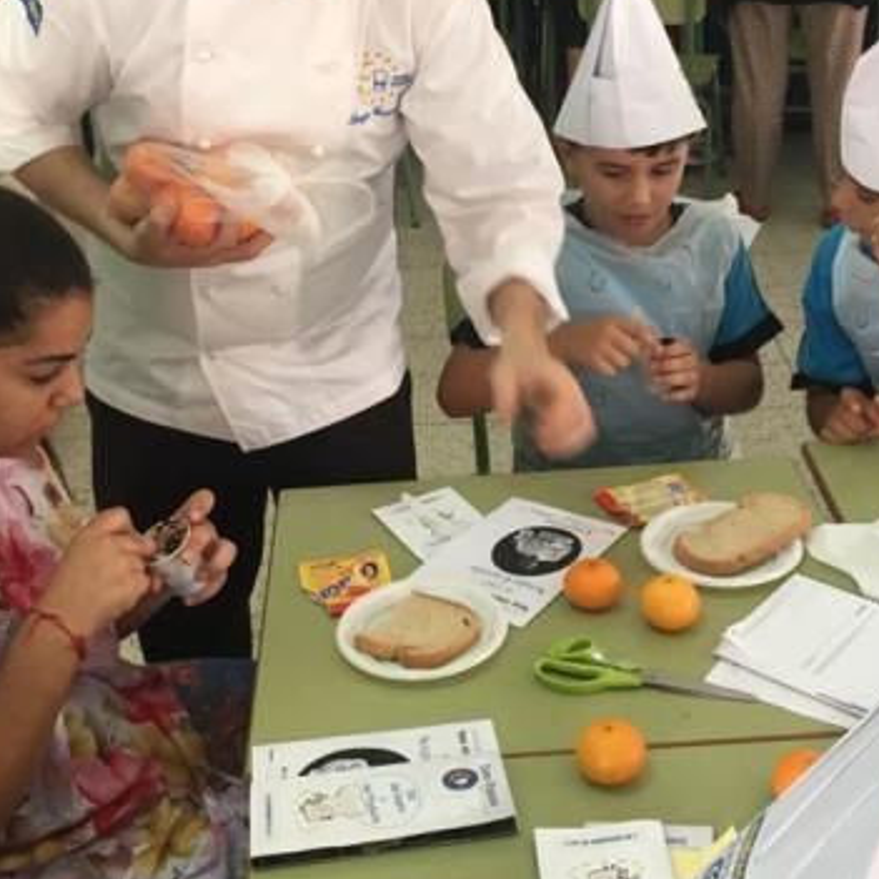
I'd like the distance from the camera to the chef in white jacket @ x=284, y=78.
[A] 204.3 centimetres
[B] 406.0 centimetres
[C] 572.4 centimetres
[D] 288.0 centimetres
A
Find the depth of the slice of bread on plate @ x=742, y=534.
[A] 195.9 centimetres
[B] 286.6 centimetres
A
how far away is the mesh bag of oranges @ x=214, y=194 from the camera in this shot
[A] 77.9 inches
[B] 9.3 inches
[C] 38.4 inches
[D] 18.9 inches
A
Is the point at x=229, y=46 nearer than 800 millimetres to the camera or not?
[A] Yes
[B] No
B
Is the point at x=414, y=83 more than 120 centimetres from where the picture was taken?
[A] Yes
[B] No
A
